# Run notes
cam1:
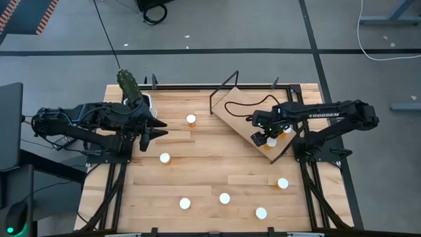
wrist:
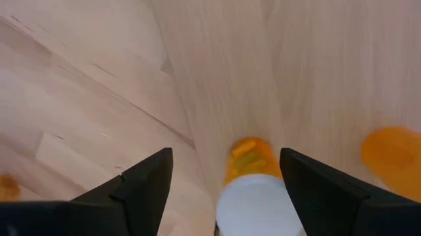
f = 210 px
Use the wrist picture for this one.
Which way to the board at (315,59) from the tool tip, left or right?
Right for the board at (315,59).
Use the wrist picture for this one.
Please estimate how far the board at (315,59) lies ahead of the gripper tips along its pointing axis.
0.053 m from the fingertips.
